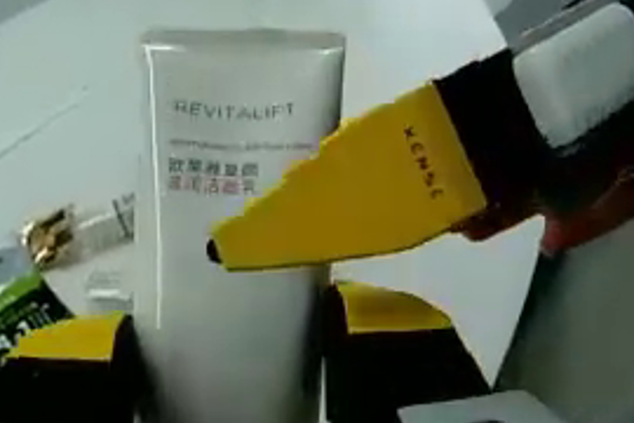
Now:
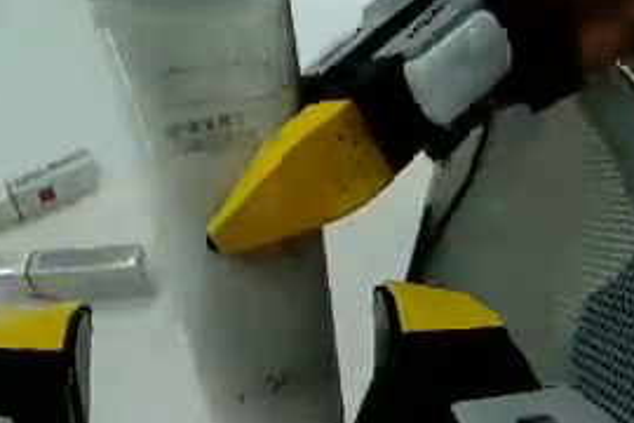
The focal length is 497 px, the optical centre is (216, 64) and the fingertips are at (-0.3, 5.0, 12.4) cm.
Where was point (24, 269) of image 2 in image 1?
[129, 292]
